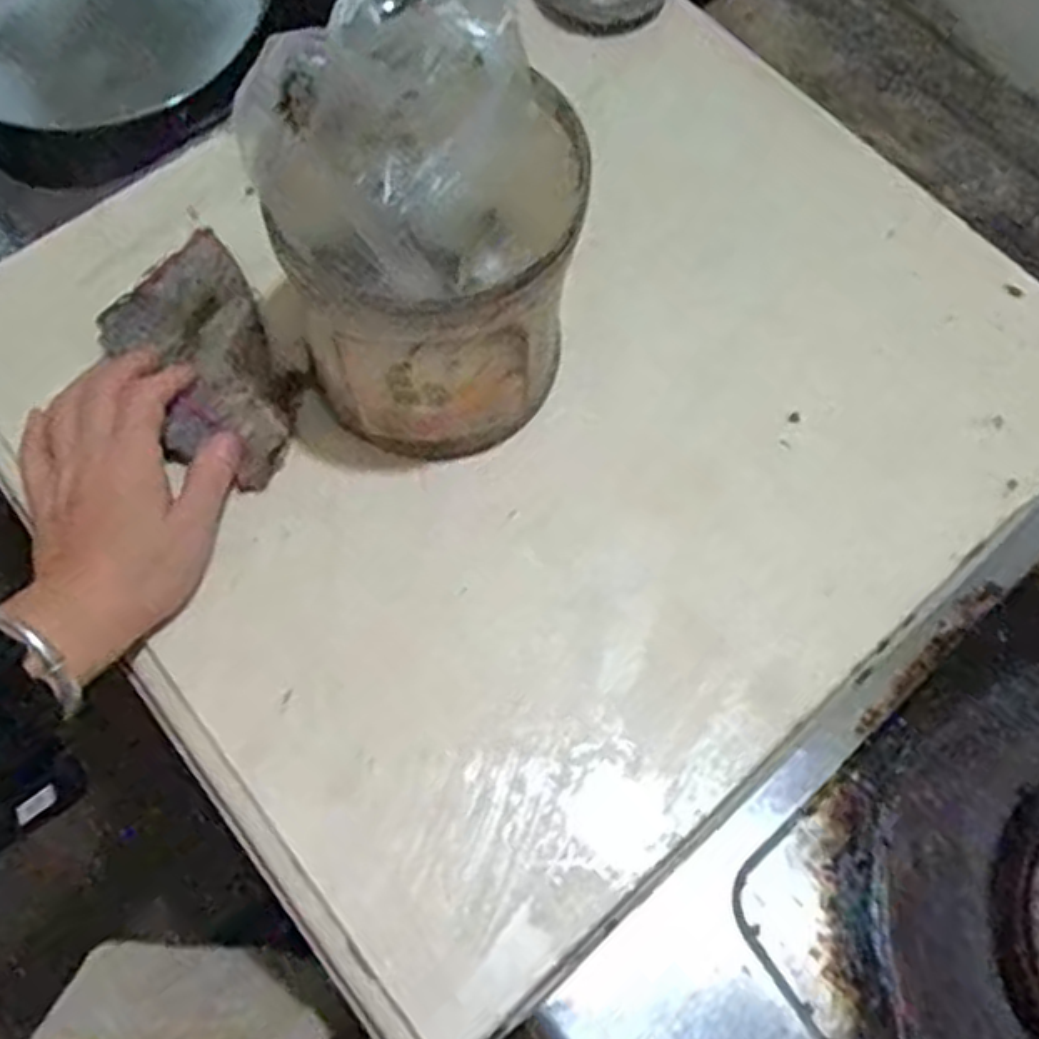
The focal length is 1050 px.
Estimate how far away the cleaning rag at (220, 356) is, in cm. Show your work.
Opposite edges: (146, 274), (272, 477)
Physical size: about 12.2 cm
Size in pixels = sqrt((272 - 146)^2 + (477 - 274)^2) = 239 px
Depth = focal length * physical size / size in pixels = 1050 * 12.2 / 239 = 53.6 cm
